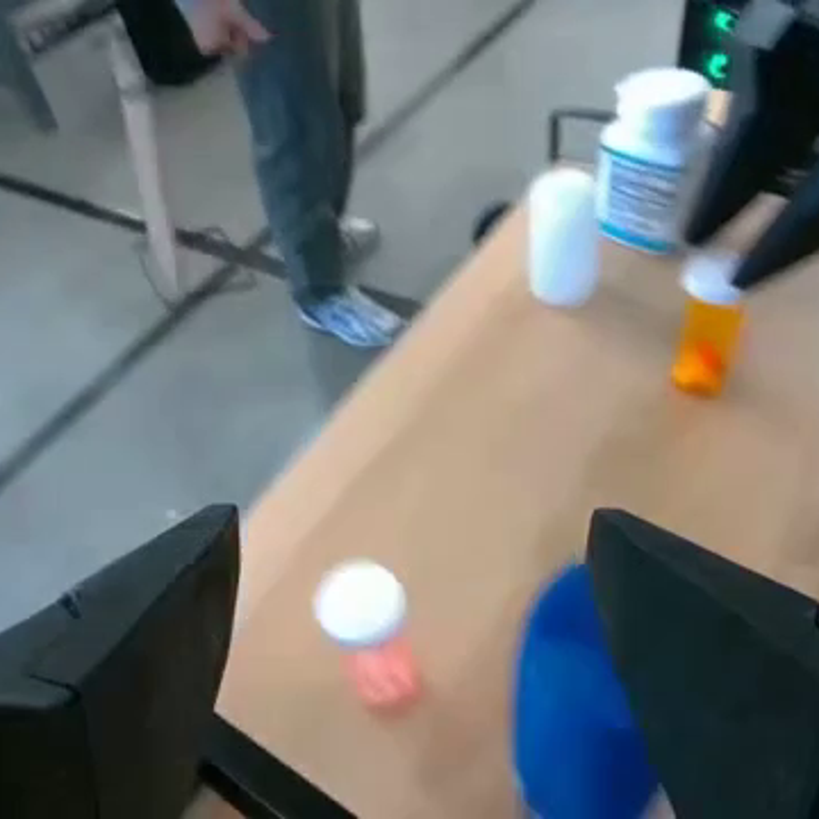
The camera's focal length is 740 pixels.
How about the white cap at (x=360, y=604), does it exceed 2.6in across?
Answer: Nope
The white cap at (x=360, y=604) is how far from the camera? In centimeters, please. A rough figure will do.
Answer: 22cm
